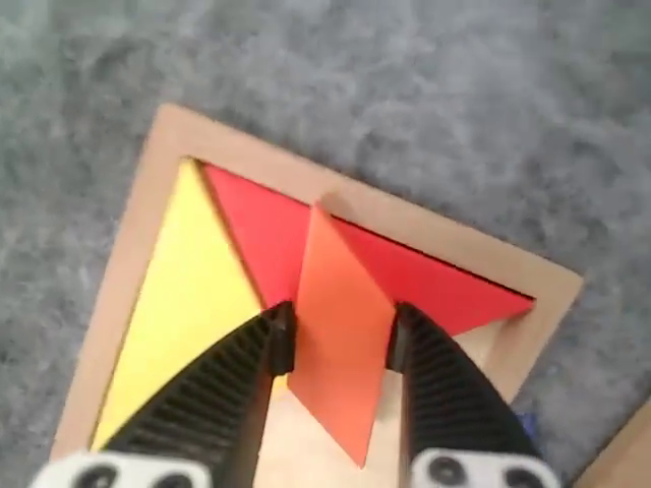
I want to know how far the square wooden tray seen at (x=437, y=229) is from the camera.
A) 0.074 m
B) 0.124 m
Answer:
B
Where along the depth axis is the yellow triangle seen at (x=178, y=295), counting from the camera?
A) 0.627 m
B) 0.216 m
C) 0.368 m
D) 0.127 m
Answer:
D
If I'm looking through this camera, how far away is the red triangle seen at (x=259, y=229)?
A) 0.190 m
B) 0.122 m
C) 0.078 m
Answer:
B
